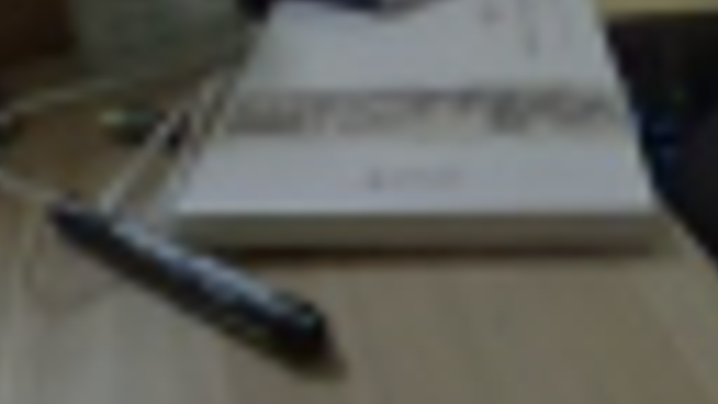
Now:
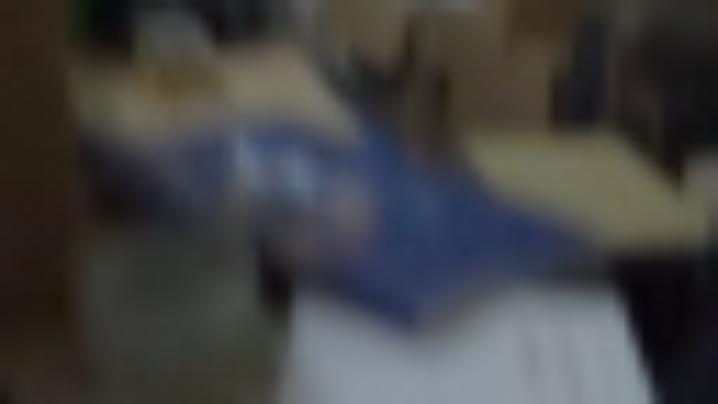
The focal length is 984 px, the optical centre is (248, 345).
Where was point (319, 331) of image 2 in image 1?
[293, 19]
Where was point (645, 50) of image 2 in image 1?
out of view
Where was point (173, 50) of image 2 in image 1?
out of view
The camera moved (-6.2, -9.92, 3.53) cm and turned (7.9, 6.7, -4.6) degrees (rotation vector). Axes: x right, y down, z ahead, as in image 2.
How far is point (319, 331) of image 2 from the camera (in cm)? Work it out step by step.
Match in image 1: (293, 19)
Lens distortion: too large to triangulate
Depth ≈ 50.0 cm
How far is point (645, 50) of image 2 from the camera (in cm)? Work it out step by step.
Match in image 1: out of view, so can't triangulate
Depth ≈ 155.6 cm
